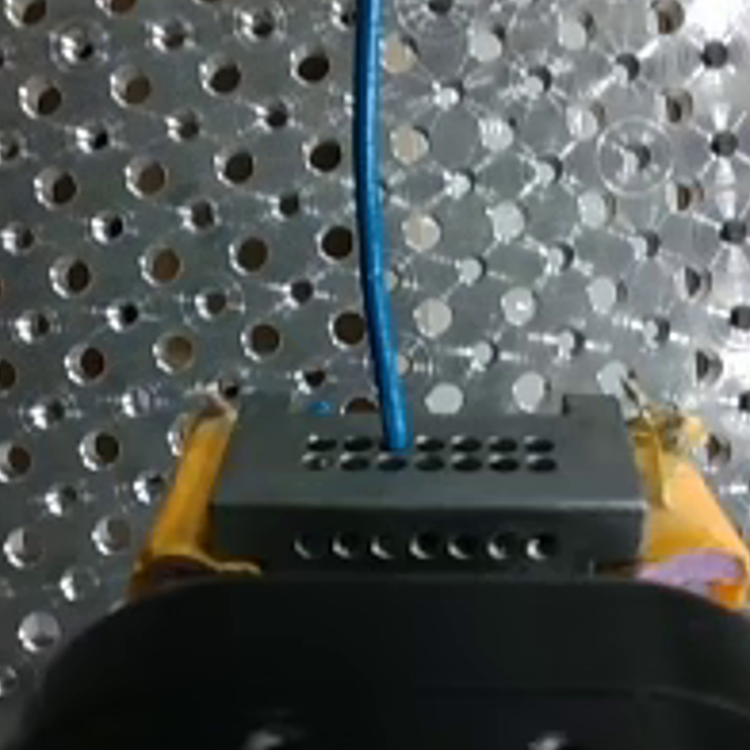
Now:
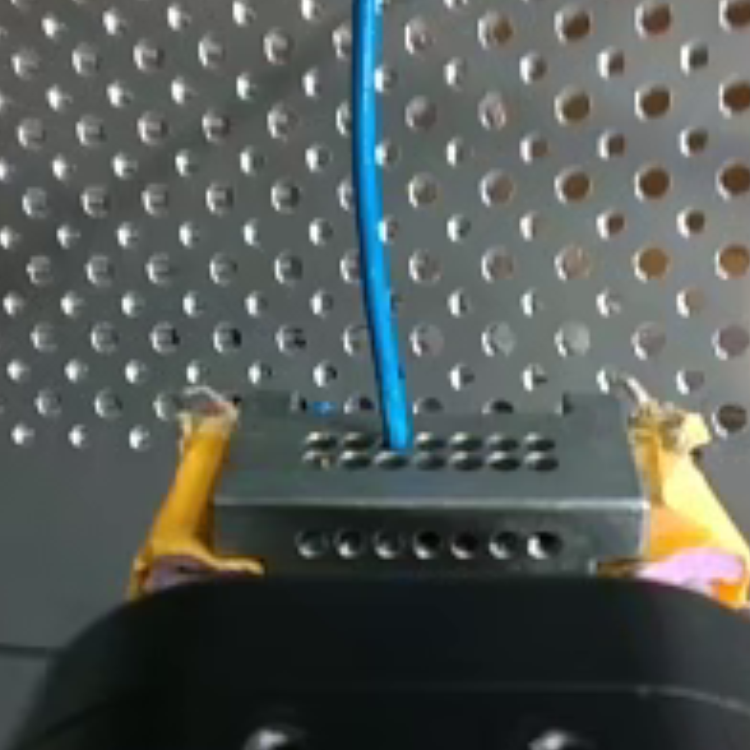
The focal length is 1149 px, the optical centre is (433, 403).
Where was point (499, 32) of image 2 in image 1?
out of view
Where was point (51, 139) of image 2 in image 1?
out of view
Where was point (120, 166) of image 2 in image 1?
out of view
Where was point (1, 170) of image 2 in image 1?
out of view
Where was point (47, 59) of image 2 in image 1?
out of view
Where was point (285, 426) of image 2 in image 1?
on the gripper
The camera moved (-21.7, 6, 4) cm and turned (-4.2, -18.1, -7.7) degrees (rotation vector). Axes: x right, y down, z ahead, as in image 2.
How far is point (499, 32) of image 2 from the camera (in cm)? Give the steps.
In image 1: out of view, so can't triangulate
Depth by eye ~ 31.3 cm
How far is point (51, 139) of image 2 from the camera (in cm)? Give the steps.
In image 1: out of view, so can't triangulate
Depth by eye ~ 35.6 cm
